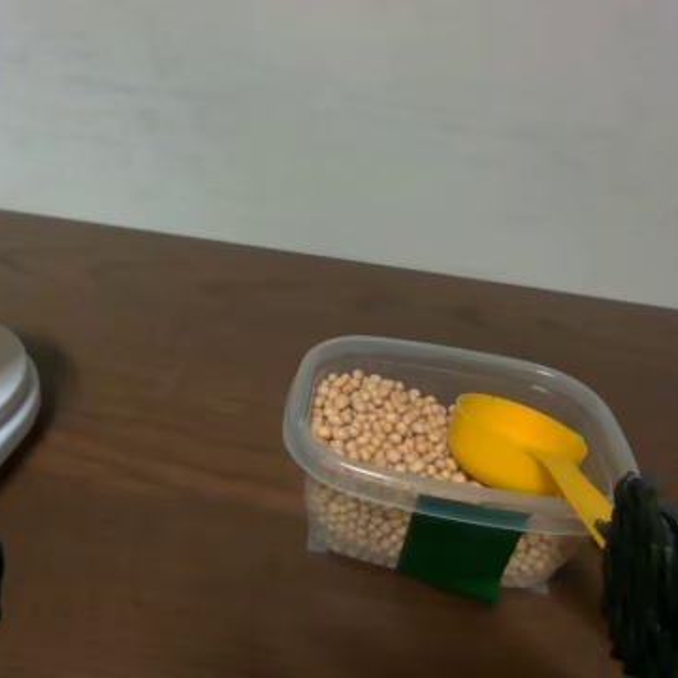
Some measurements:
**Question:** Along the approach axis only, how far from the fingertips to the yellow scoop located at 515,449, in cm? A rough figure will do. Reply in plain English.
**Answer:** Along the tool axis, the yellow scoop located at 515,449 sits beyond the tool tip by 16 centimetres.

**Question:** Check whether the yellow scoop located at 515,449 lies right of the TCP.
**Answer:** Yes.

**Question:** How far ahead, along the approach direction, is the green label located at 456,548 from the gripper fingers, in cm? A rough figure will do. Reply in plain English.
**Answer:** The approach-axis offset between the TCP and the green label located at 456,548 is 13 centimetres.

**Question:** How far do I need to slide sideways to line up with the green label located at 456,548, in cm? A rough figure will do. Reply in plain English.
**Answer:** Compared with the fingertips, the green label located at 456,548 sits off to the side by 7 centimetres to the right.

